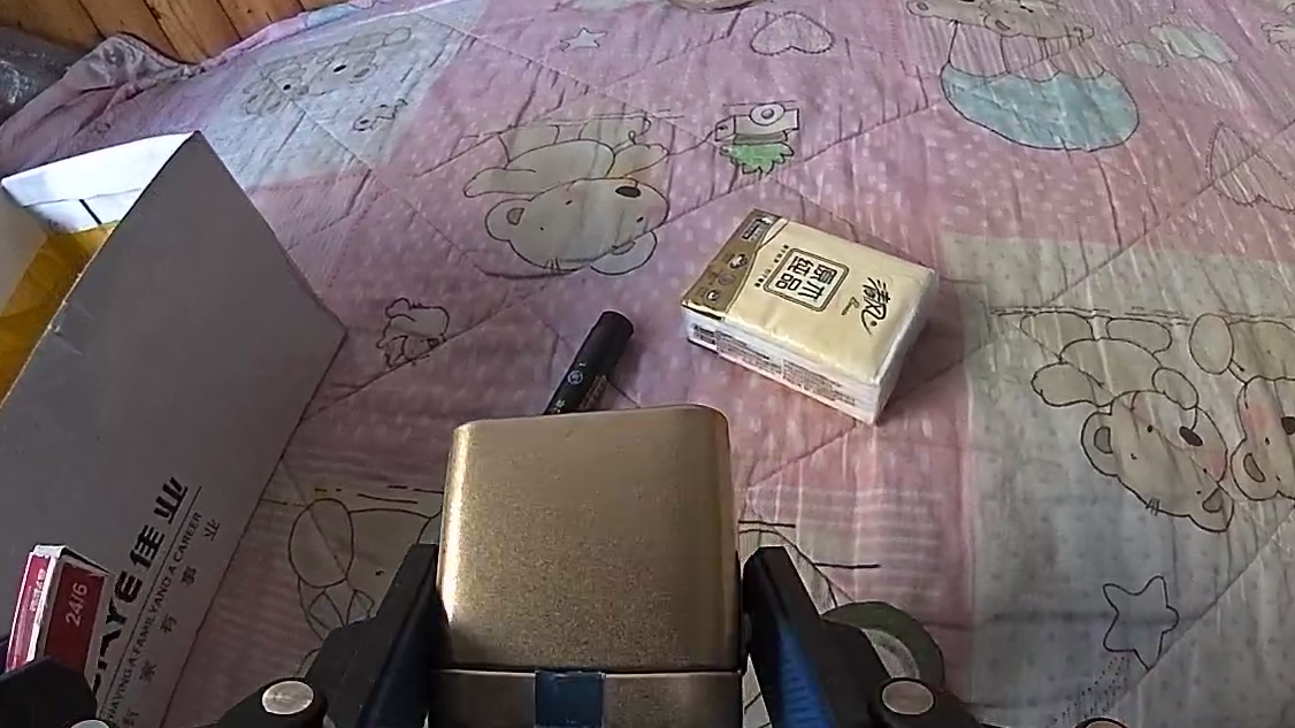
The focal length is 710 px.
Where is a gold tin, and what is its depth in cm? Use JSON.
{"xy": [587, 520], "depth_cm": 10.2}
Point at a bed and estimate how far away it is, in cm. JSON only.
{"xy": [1173, 244], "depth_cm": 21.9}
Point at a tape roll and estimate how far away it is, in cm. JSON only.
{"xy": [897, 623], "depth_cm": 17.1}
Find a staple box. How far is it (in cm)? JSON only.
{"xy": [52, 612], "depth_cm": 10.4}
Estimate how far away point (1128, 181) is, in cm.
24.2
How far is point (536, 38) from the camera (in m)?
0.419
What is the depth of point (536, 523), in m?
0.104
